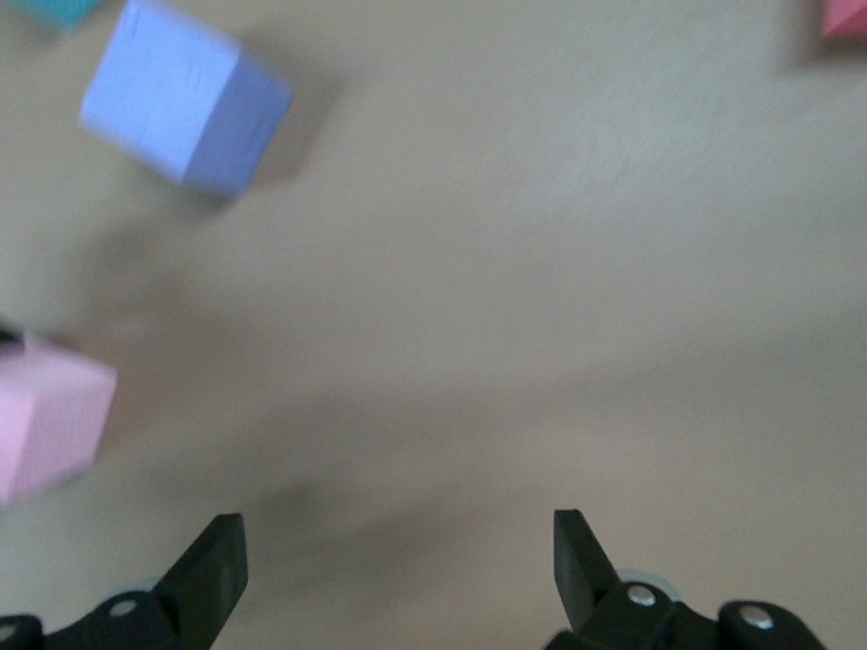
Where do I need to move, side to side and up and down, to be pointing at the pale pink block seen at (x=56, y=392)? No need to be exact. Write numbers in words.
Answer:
Left one hundred eighty-six millimetres, up fourteen millimetres
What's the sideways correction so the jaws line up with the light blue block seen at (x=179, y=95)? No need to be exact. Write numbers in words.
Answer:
Left one hundred four millimetres
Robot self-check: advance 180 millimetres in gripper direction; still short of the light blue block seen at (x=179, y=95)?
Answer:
Nope
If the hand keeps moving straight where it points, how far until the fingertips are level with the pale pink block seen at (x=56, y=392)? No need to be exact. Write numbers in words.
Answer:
One hundred nine millimetres
